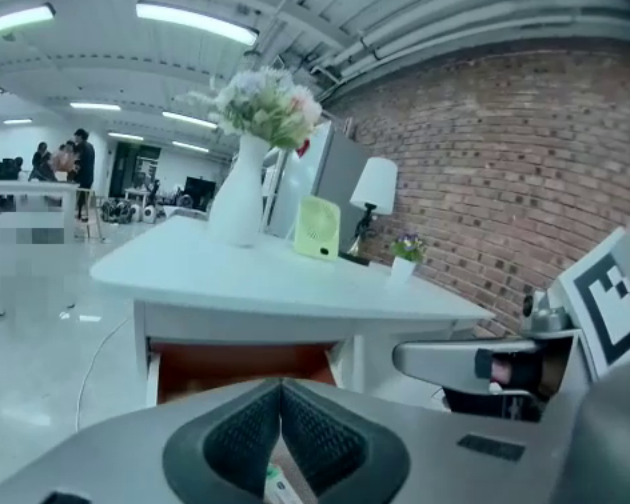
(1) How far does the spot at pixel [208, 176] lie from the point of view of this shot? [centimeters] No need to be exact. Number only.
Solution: 469
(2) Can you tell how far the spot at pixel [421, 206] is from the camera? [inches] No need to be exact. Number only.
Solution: 52
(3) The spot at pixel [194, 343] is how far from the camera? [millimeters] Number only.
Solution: 201
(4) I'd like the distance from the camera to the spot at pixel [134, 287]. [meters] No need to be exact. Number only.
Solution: 0.12
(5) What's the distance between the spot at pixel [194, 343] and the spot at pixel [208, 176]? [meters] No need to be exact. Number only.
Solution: 5.59
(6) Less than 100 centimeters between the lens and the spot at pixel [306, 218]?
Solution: Yes.
